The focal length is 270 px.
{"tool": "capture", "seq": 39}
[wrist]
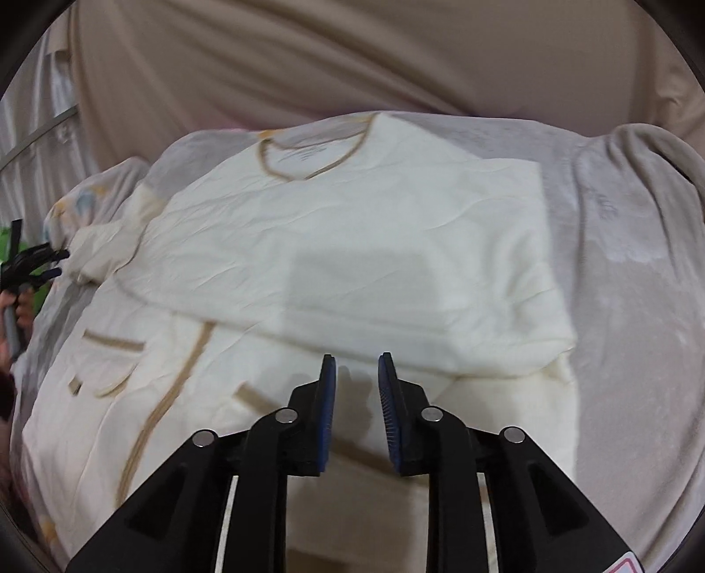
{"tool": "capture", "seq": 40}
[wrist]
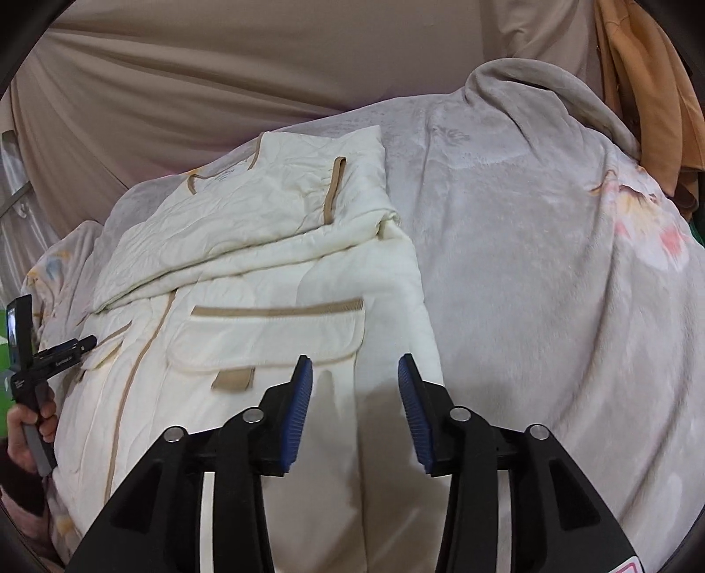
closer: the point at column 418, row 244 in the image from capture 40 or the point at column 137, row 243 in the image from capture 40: The point at column 418, row 244 in the image from capture 40
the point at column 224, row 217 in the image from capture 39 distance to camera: 272 millimeters
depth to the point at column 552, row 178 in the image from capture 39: 235 millimeters
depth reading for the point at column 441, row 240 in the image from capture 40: 217 millimeters
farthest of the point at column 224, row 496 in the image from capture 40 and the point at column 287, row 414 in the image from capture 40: The point at column 287, row 414 in the image from capture 40
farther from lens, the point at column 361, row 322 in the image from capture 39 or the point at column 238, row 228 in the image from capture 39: The point at column 238, row 228 in the image from capture 39
